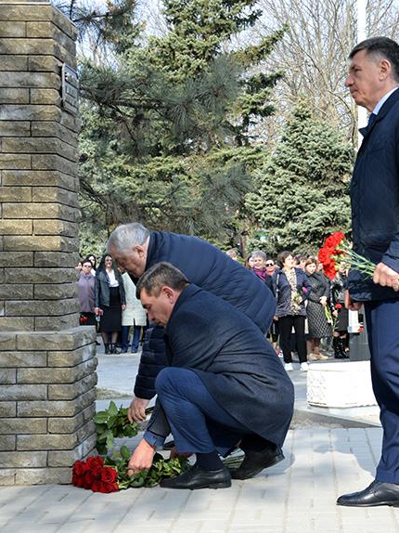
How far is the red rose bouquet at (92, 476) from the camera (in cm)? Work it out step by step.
Edges: (72, 474), (117, 474)
Real size ≈ 25.5 cm
Size in pixels = 117 − 72 = 45 px
Focal length ≈ 870 px
Distance from the camera = focal length × real size ÷ size in pixels = 870 × 25.5 ÷ 45 = 493.0 cm
